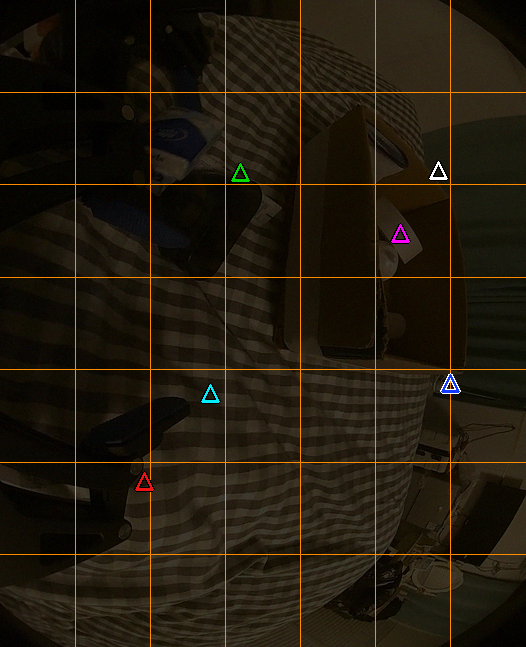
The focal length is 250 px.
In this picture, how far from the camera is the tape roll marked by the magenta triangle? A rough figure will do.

0.22 m

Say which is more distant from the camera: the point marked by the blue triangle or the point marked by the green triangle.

the point marked by the blue triangle

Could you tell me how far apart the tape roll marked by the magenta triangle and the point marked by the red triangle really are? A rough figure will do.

0.30 m

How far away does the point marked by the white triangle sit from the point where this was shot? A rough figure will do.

0.70 m

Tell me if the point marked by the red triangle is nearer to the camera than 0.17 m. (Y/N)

Y

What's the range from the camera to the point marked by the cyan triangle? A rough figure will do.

0.16 m

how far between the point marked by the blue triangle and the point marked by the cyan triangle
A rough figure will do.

2.23 m

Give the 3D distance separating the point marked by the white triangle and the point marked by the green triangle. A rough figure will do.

1.08 m

